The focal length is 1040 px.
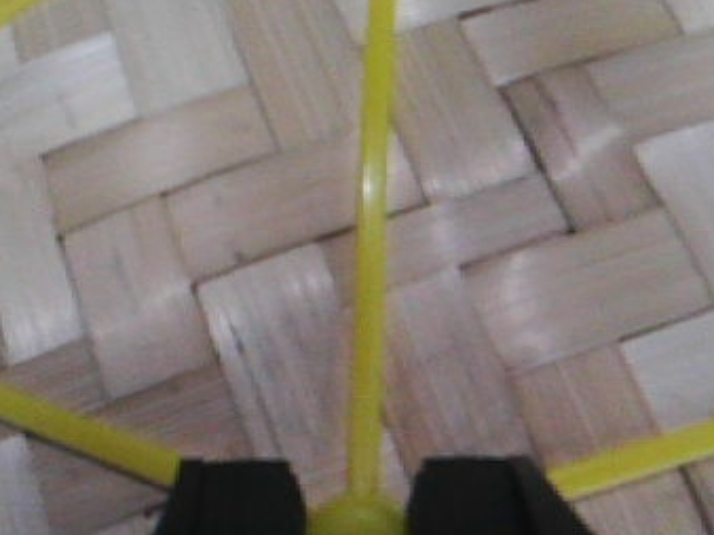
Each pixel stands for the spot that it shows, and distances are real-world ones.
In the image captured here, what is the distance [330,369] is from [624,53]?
64 millimetres

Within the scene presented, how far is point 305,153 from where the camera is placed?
151mm

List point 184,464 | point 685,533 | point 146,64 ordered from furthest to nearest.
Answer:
point 146,64, point 685,533, point 184,464

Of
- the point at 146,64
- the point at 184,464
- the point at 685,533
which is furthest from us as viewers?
the point at 146,64

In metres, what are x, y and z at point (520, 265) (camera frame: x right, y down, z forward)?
(0.023, 0.000, 0.144)

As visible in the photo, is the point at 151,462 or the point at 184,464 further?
the point at 151,462

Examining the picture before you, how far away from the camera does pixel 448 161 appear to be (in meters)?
0.149

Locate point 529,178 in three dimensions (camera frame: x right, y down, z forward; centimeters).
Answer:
(2.4, -1.3, 14.8)

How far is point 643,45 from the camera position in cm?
15.6

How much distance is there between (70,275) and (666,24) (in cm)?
9.6

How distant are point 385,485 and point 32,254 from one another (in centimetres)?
6.1

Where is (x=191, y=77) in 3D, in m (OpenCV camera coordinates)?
(-0.025, -0.029, 0.158)

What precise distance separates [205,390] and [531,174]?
55mm

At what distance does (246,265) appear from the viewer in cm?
14.5

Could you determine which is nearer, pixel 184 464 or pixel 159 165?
pixel 184 464

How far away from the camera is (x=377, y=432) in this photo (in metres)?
0.137

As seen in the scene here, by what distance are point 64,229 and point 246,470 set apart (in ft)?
0.194

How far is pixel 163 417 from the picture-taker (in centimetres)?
14.0

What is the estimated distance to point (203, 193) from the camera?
150 millimetres

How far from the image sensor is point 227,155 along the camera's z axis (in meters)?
0.152

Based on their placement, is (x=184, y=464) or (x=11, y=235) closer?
(x=184, y=464)

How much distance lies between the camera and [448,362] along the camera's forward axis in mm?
139
